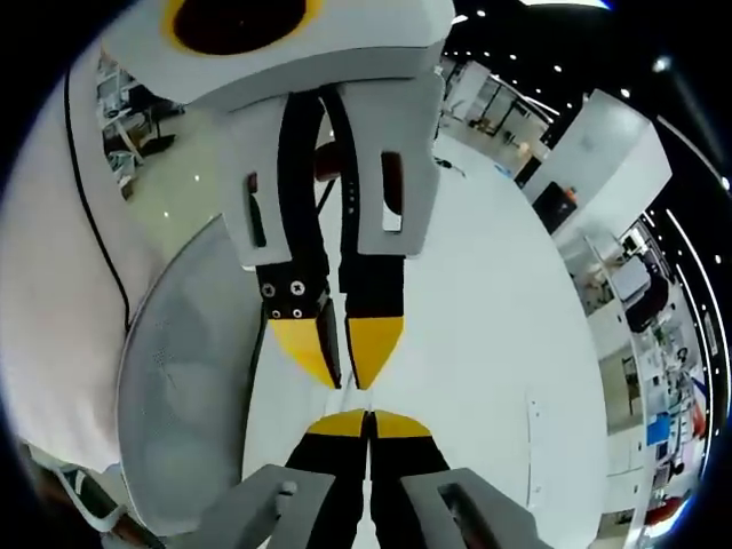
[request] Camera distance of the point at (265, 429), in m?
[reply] Close to 0.283 meters.
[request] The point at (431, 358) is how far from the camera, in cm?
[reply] About 42.6 centimeters from the camera.
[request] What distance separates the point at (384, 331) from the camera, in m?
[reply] Close to 0.090 meters.
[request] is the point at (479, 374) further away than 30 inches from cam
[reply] No
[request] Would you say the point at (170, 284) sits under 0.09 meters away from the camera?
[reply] No
